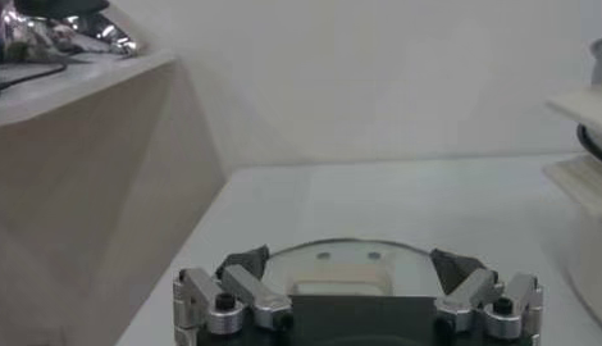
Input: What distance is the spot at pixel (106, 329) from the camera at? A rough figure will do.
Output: 95 centimetres
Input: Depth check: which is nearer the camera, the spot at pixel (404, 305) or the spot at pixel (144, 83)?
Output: the spot at pixel (404, 305)
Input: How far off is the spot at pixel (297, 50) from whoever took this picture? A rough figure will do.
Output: 64 centimetres
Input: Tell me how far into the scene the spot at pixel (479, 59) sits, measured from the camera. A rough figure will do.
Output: 60 centimetres
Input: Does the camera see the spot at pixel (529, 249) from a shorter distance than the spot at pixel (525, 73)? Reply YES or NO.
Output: YES
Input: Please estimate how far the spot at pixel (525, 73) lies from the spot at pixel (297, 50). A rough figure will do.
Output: 35 centimetres
